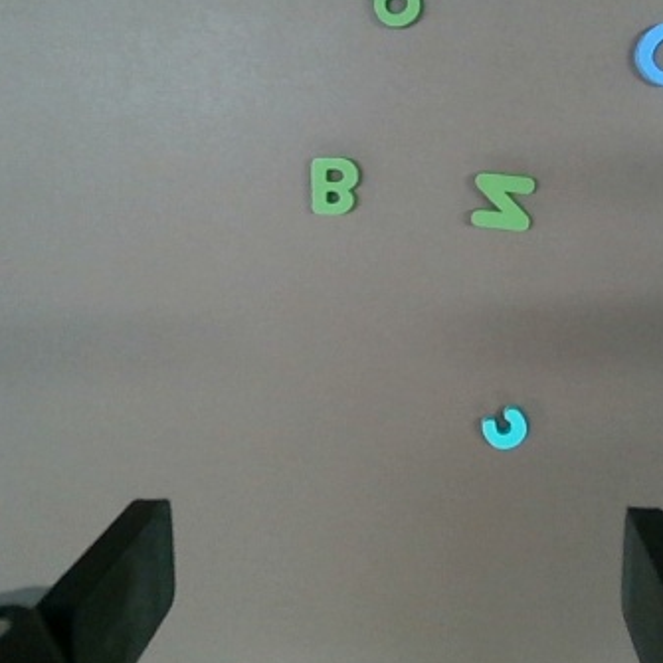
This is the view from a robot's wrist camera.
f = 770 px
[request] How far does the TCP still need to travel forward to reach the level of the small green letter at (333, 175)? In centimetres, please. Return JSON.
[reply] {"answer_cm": 26.5}
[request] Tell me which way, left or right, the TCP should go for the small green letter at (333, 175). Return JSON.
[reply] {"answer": "left"}
